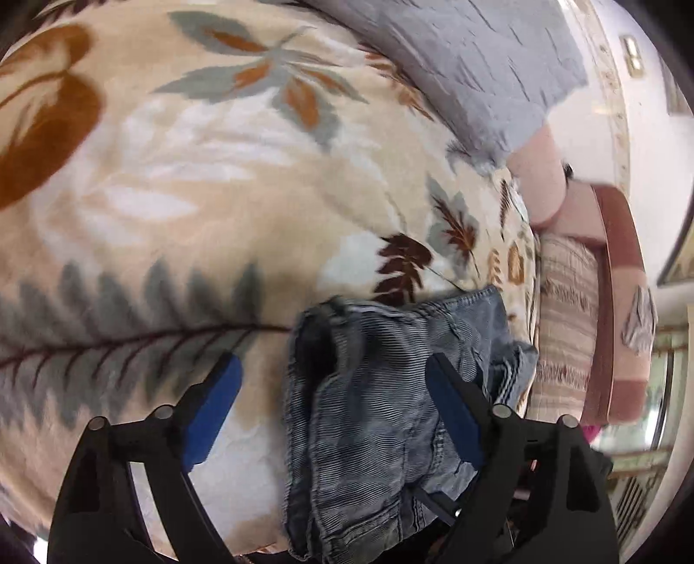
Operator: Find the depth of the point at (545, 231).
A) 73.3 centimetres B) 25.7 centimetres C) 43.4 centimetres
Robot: A
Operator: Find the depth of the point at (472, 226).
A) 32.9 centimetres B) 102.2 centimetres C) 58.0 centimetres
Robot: A
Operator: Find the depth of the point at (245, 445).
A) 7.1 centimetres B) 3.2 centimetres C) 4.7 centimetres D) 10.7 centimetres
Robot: D
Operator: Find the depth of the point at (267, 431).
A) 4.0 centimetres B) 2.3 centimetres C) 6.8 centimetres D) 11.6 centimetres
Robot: D
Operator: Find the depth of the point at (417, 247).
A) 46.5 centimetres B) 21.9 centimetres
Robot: B
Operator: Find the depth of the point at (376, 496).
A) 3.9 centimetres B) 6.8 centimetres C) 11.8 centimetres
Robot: C
